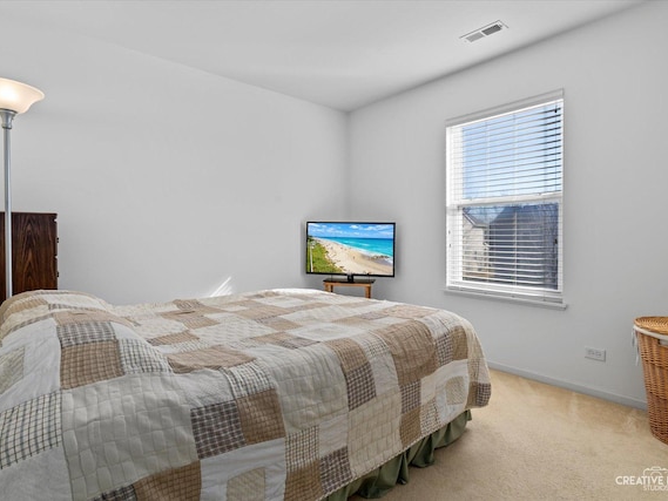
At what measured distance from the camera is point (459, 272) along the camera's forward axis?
351 centimetres

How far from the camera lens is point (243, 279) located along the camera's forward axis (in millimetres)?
3623

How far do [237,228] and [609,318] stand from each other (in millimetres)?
2979

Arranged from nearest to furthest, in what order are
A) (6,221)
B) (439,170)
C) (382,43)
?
(6,221) < (382,43) < (439,170)

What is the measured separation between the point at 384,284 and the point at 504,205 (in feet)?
4.75

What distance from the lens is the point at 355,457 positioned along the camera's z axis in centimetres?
140

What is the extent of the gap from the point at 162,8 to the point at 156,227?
1.53 m

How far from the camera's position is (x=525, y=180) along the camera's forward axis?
3.05m

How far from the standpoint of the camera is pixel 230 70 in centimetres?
335

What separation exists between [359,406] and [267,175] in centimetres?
282

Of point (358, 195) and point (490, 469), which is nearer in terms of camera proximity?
point (490, 469)

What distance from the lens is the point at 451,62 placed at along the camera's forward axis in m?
3.19

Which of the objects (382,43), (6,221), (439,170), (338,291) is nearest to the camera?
(6,221)

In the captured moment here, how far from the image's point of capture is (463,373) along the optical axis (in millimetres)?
1952

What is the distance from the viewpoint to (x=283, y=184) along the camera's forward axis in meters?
3.93

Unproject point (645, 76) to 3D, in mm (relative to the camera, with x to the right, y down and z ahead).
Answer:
(1928, -1077, 2413)

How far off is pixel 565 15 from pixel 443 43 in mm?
778

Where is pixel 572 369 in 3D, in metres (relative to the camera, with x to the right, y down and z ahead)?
(1.69, 0.84, 2.76)

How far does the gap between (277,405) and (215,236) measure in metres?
2.49

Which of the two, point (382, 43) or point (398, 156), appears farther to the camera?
point (398, 156)

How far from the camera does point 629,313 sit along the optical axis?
2499 millimetres

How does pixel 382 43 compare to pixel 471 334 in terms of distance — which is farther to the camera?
pixel 382 43

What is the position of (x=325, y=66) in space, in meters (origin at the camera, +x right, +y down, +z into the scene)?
(-0.07, -1.57, 3.29)
